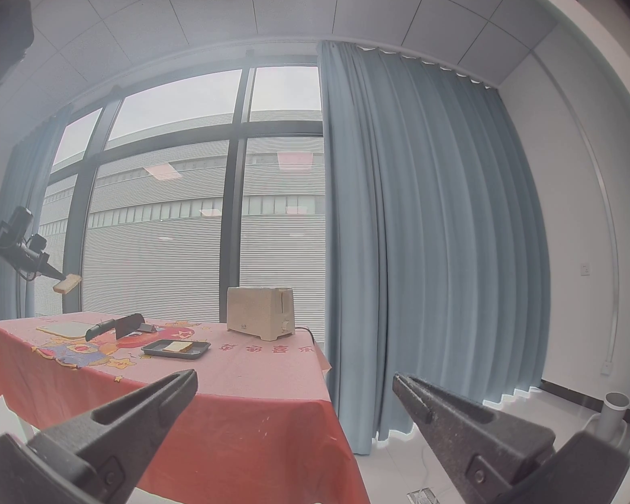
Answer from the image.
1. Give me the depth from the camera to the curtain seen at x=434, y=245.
The camera is 1125mm from the curtain seen at x=434, y=245.
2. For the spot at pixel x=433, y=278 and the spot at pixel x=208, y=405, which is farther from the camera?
The spot at pixel x=433, y=278.
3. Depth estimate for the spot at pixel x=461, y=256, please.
That's 1143mm.
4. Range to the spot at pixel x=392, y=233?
I'd say 1077mm.
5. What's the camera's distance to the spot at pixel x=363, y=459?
Approximately 808mm.
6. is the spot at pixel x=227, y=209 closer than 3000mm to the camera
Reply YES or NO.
YES
